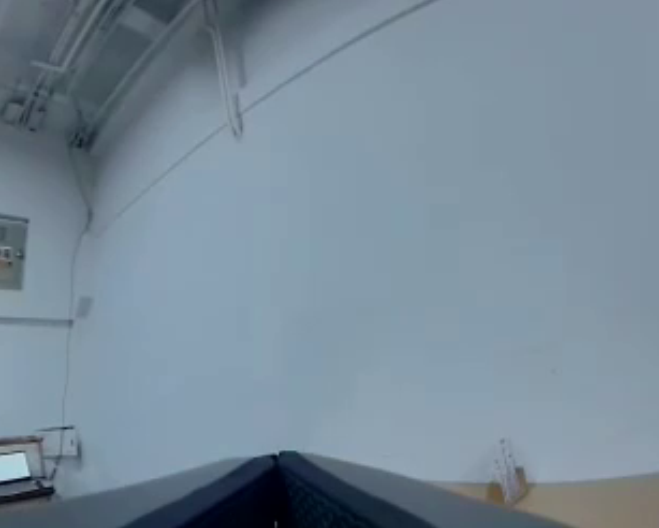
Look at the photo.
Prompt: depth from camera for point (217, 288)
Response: Around 44.2 inches.

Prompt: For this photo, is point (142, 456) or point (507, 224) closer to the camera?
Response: Point (507, 224).

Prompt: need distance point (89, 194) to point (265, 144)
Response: Around 72.2 inches.

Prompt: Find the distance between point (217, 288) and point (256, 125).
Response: Around 24.6 inches.

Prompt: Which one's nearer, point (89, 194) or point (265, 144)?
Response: Point (265, 144).

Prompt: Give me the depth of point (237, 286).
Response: Around 42.2 inches.

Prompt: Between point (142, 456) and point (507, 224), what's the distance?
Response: Around 68.0 inches.

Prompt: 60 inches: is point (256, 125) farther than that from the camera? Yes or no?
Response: No.

